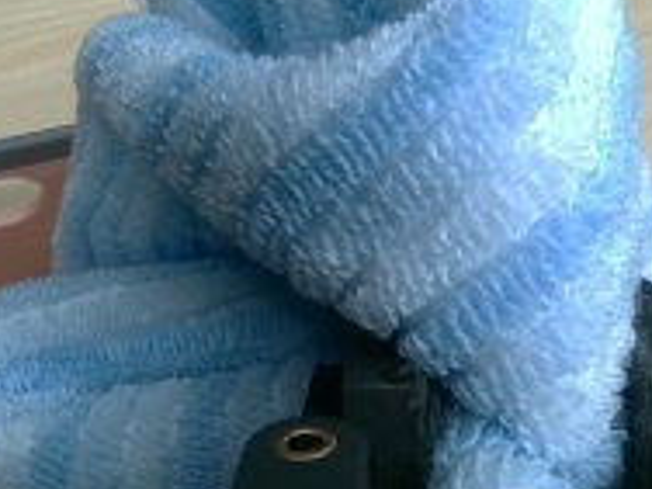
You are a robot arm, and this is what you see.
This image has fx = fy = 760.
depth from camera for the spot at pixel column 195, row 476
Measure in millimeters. roughly 99 millimeters
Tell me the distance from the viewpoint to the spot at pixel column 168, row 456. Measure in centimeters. roughly 10.0 centimeters
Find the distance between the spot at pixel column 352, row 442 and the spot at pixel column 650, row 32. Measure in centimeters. roughly 51.3 centimeters
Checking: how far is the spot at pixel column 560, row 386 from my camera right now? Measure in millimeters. roughly 78 millimeters
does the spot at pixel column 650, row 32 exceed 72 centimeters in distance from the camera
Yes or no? no
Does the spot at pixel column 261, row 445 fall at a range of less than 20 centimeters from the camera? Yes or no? yes
